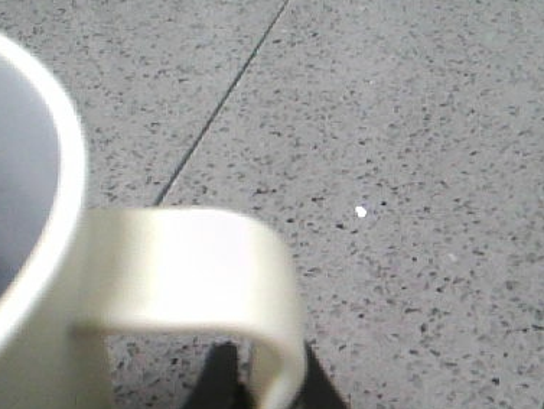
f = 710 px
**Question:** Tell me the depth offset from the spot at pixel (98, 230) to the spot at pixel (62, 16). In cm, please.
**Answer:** around 23 centimetres

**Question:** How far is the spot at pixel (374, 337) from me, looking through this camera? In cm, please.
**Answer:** around 19 centimetres

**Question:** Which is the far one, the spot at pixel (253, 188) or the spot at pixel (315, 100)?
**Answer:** the spot at pixel (315, 100)

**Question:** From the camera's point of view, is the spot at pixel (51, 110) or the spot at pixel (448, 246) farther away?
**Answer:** the spot at pixel (448, 246)

